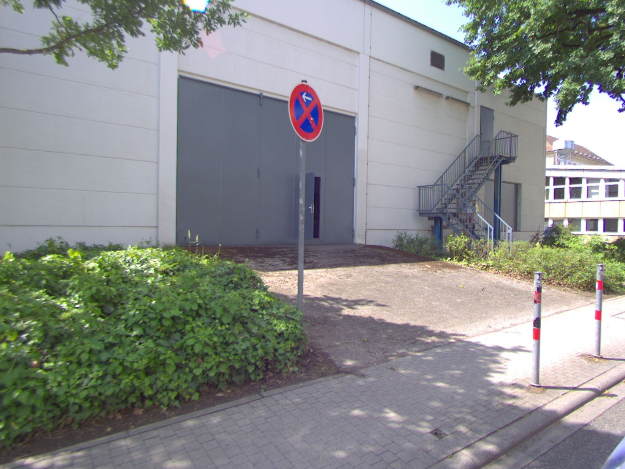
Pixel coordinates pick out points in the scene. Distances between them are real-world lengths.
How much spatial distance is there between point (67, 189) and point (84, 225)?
820 millimetres

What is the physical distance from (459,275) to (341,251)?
10.2ft

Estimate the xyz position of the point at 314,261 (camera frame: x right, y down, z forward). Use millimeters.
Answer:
(52, 581, 8997)

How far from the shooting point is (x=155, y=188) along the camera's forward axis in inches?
384

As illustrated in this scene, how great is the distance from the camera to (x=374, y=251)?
1110 cm

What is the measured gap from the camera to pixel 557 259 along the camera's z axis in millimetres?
8561

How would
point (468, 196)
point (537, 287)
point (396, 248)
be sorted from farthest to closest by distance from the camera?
point (468, 196), point (396, 248), point (537, 287)

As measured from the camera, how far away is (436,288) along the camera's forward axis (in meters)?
7.32

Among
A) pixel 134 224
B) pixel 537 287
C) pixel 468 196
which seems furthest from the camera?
pixel 468 196

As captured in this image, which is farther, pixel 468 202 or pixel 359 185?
pixel 468 202

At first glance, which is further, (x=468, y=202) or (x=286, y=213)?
(x=468, y=202)

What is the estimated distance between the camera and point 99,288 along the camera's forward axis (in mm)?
3492

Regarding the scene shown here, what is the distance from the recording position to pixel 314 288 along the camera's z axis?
22.1 feet

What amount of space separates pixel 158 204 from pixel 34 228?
247 centimetres

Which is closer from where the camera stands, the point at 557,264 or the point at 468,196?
the point at 557,264

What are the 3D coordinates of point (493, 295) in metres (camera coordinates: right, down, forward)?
(3.32, 1.08, 7.18)

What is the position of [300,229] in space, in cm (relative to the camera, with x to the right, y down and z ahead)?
(-36, -14, 1208)

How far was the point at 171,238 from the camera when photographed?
9914 millimetres

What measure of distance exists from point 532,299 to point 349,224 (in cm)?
687

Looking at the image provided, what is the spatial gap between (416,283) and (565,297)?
9.13 ft

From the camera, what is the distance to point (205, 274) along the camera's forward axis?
15.6ft

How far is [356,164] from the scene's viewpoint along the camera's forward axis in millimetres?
13260

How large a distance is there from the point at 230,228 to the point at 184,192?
1.48 metres
